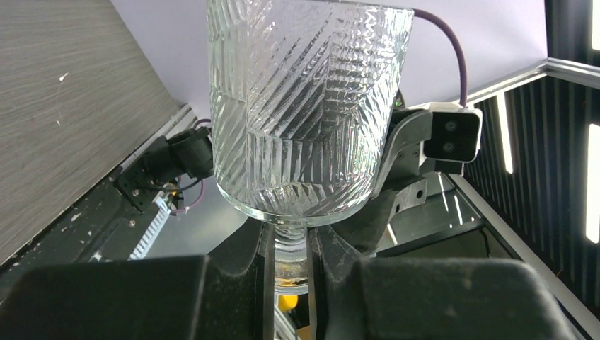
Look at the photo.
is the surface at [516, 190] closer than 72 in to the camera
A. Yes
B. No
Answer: B
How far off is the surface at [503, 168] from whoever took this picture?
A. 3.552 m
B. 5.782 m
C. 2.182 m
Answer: A
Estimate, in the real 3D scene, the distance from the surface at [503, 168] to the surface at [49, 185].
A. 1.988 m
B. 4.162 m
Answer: B
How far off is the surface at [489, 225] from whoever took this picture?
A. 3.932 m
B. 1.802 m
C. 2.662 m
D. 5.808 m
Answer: A
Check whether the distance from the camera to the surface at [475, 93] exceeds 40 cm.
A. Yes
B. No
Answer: A
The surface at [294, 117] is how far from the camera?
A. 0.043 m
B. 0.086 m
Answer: B
